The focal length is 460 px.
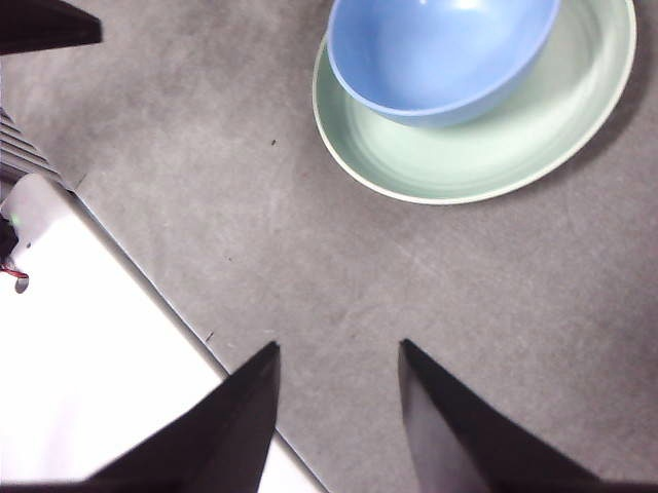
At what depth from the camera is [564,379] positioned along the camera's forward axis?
0.253 metres

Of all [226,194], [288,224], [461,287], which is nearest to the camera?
[461,287]

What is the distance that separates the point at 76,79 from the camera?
1.596ft

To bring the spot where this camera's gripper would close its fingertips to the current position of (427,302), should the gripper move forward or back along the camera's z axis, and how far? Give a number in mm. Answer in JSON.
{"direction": "forward", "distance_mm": 169}

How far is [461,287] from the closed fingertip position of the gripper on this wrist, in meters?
0.179

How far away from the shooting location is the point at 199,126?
0.403 metres

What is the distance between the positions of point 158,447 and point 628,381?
0.248 metres

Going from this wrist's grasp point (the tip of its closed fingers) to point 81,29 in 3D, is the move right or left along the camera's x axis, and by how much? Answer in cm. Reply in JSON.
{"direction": "left", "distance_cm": 10.0}

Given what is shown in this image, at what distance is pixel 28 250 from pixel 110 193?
105mm

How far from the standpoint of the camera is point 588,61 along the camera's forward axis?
27.4cm

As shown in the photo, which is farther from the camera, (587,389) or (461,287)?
(461,287)

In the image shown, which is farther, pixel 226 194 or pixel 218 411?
pixel 226 194

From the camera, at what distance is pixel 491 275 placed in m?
0.280

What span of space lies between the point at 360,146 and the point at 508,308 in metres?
0.152

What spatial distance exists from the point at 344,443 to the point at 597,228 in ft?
0.646

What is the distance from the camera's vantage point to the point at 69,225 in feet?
1.420

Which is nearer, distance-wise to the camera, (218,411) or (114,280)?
(218,411)

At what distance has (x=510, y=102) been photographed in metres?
0.298

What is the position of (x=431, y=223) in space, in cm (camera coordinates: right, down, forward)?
(6.2, -1.4, 30.4)

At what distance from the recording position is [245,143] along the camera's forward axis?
1.246ft

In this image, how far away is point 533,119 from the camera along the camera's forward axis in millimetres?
282

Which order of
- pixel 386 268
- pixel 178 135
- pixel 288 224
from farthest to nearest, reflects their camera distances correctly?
pixel 178 135
pixel 288 224
pixel 386 268

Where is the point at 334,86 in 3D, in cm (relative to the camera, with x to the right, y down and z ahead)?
(-0.2, -11.9, 34.7)

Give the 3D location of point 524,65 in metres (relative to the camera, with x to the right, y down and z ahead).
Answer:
(0.097, -0.093, 0.240)

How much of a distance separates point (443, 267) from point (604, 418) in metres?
0.116

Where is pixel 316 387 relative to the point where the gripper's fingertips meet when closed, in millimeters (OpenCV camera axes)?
(-15, 65, 184)

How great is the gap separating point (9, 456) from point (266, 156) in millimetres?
338
